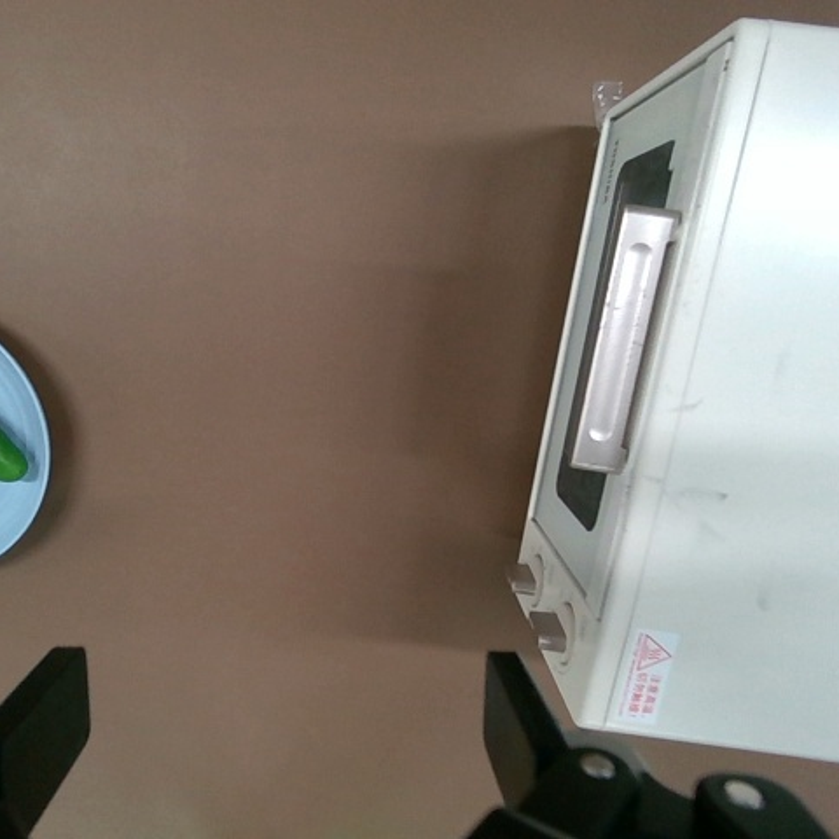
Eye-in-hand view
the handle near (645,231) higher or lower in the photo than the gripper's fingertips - higher
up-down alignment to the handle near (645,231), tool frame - up by 122 millimeters
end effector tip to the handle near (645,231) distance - 272 millimeters
